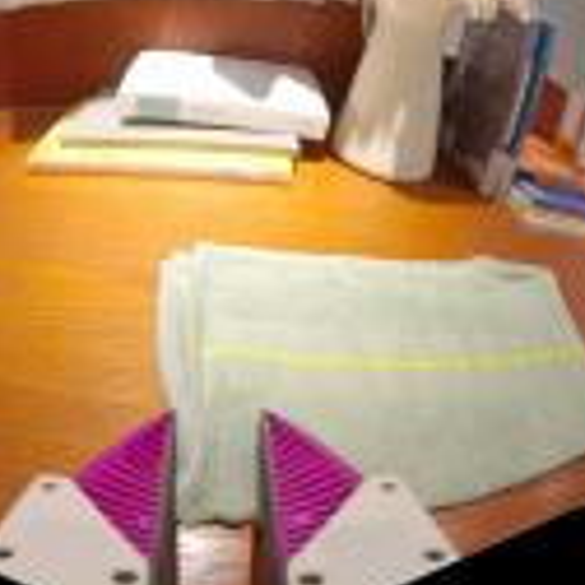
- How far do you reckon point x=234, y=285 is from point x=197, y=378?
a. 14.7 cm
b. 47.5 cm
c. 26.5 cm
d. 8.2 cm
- d
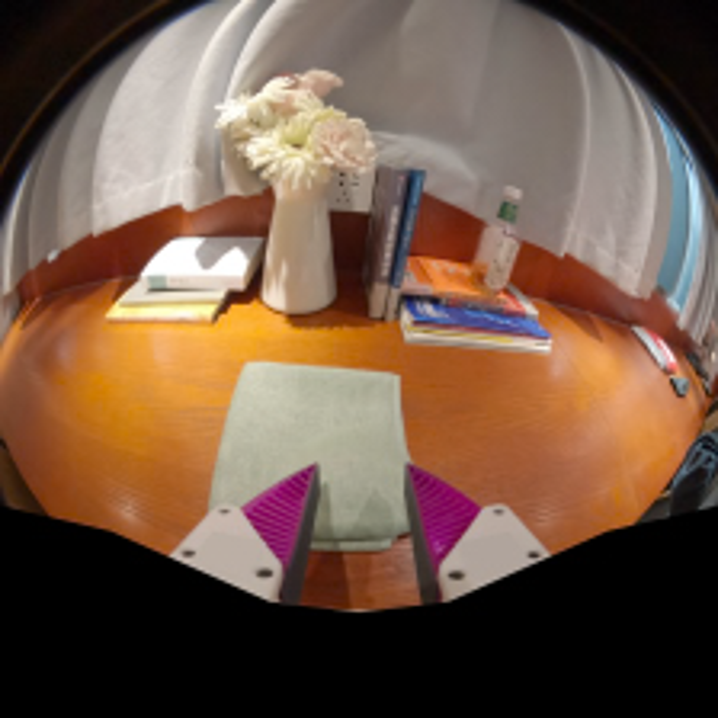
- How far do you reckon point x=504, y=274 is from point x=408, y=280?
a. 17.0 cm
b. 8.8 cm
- a
